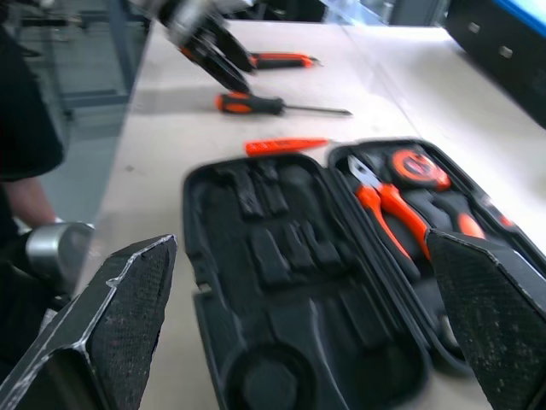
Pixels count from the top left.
Please report the distance between the lens and pixel (125, 340). [cm] Digits only. 6.8
camera to pixel (276, 209) distance pls
[cm] Digits only. 30.2
How far does pixel (117, 168) lie from the point of view of this shot? [cm] Digits only. 37.0
Estimate the distance between the camera and pixel (271, 384). [cm] Digits only. 21.2
Work out whether pixel (334, 343) or pixel (444, 180) is the more distant one. pixel (444, 180)
How far away does pixel (359, 295) sit from the point where this was shot? [cm] Digits only. 24.7
Estimate how far pixel (334, 343) lies from pixel (359, 295) in the physical scene. [cm] Digits only. 4.1
I'm wondering how far pixel (276, 209) is from pixel (117, 168). [cm] Digits only. 19.2
